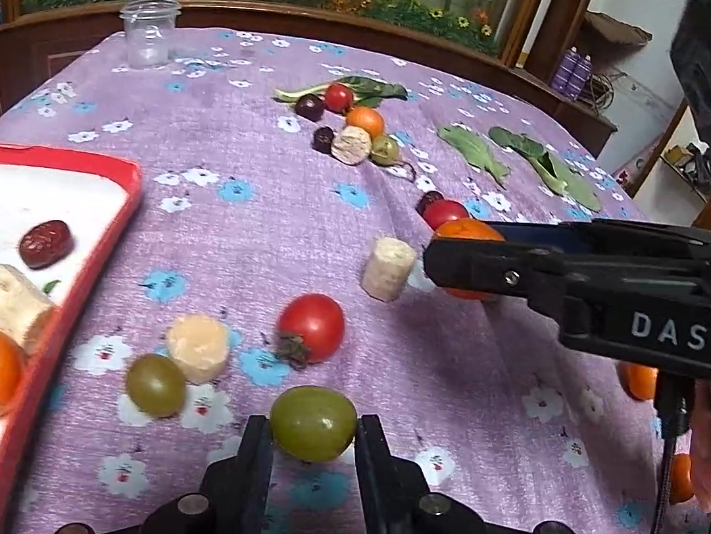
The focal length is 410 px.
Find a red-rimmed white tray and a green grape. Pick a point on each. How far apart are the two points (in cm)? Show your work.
Red-rimmed white tray: at (69, 193), depth ~ 21.8 cm
Green grape: at (312, 423), depth ~ 11.4 cm
Offset across the image ~ 19.2 cm
Depth offset = 21.8 - 11.4 = 10.4 cm
Straight-line distance = sqrt(offset across the image**2 + depth offset**2) = sqrt(19.2**2 + 10.4**2) = 21.8 cm
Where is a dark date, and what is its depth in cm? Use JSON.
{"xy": [46, 242], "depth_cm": 17.0}
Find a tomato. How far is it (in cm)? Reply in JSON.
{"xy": [310, 328], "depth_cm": 17.1}
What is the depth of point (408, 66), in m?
0.594
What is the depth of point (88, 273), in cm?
15.8
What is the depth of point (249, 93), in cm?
37.7
